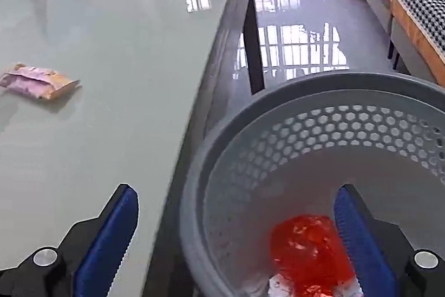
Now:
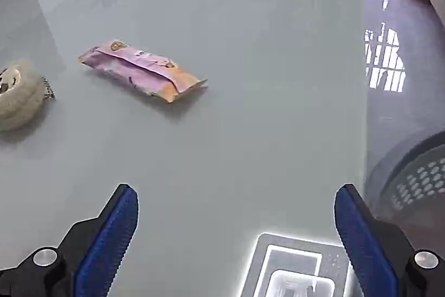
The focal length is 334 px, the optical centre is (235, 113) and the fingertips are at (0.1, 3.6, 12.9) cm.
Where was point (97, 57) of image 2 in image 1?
[7, 78]
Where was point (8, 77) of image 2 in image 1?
out of view
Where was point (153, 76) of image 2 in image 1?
[40, 83]
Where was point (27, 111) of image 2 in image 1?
out of view
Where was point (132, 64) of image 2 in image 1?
[27, 77]
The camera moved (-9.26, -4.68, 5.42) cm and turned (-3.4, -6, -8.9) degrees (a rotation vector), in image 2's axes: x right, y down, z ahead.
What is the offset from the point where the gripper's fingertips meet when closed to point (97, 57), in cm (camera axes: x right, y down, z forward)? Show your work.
Match in image 1: (7, 78)
Lens distortion: too large to triangulate
Depth by eye ≈ 28.9 cm
Right of the camera ≈ -12.9 cm
Down from the camera ≈ -5.2 cm
Offset = (right, down, depth) - fingertips = (-12.9, -5.2, 28.9) - (0.1, 3.6, 12.9) = (-13.0, -8.8, 16.0) cm
Between the fingers? no
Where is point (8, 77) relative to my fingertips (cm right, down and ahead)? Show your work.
Match in image 1: out of view, so can't triangulate
Depth by eye ≈ 24.4 cm
Right of the camera ≈ -20.0 cm
Down from the camera ≈ -3.1 cm
Offset = (right, down, depth) - fingertips = (-20.0, -3.1, 24.4) - (0.1, 3.6, 12.9) = (-20.1, -6.7, 11.5) cm
Between the fingers? no
